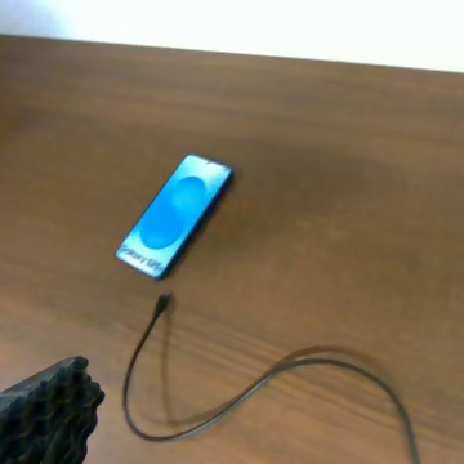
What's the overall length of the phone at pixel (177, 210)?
16 centimetres.

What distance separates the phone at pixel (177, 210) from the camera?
50 centimetres.

